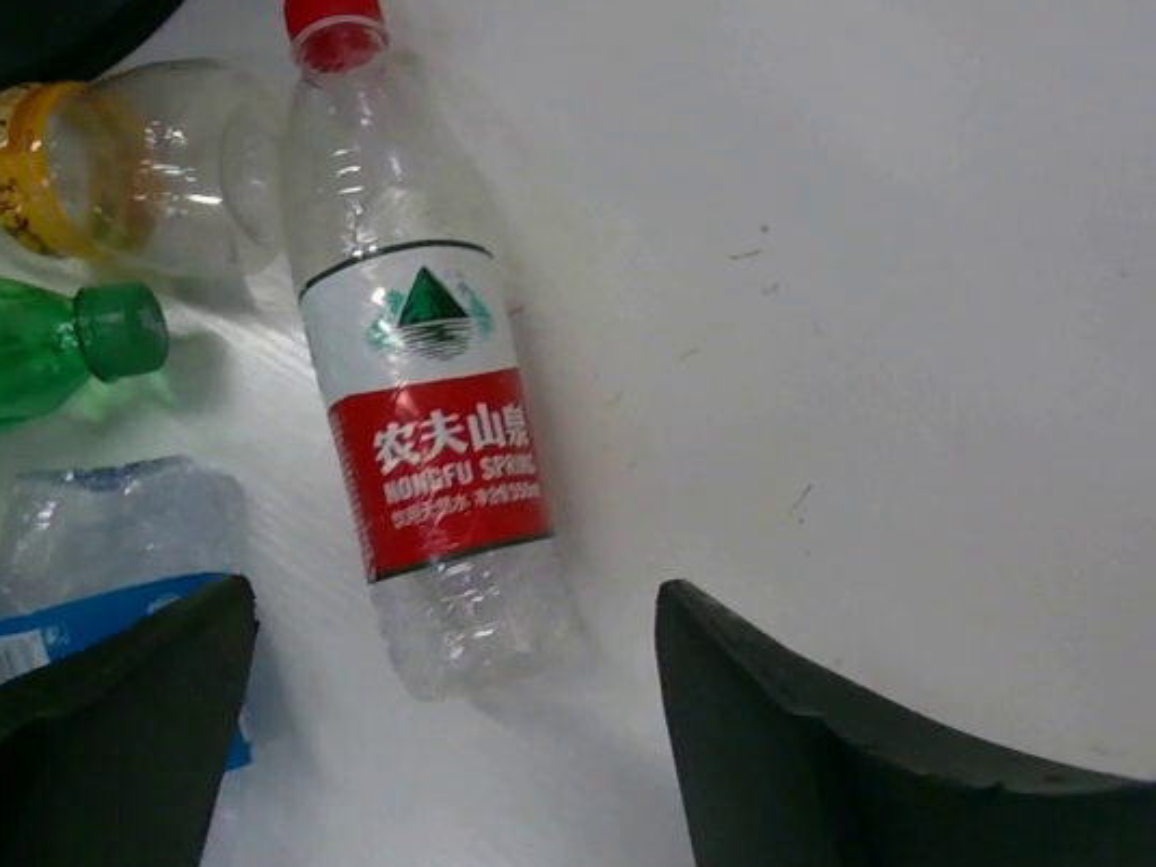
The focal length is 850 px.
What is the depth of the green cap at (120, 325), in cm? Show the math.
Physical size: about 2.9 cm
Endpoints: (113, 286), (131, 376)
Size in the image = sqrt((131 - 113)^2 + (376 - 286)^2) = 92 px
Distance = focal length * physical size / size in the image = 850 * 2.9 / 92 = 26.8 cm
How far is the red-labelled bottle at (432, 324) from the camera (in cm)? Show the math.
Physical size: about 5.9 cm
Endpoints: (312, 349), (507, 310)
Size in the image = sqrt((507 - 312)^2 + (349 - 310)^2) = 199 px
Distance = focal length * physical size / size in the image = 850 * 5.9 / 199 = 25.2 cm
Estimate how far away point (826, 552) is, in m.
0.280
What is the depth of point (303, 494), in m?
0.299
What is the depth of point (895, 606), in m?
0.277
